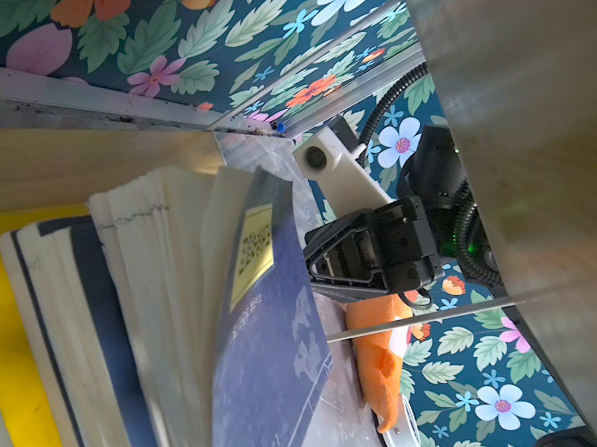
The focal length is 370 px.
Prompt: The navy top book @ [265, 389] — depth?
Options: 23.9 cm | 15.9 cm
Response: 15.9 cm

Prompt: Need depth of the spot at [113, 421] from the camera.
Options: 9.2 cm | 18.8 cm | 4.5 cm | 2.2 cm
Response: 9.2 cm

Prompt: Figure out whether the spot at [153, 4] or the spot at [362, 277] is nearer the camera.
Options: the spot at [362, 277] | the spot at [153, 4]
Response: the spot at [153, 4]

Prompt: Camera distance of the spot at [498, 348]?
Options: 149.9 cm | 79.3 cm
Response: 79.3 cm

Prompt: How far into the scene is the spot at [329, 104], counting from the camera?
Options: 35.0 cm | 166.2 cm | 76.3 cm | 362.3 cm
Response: 76.3 cm

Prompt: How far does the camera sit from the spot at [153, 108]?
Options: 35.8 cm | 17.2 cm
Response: 35.8 cm

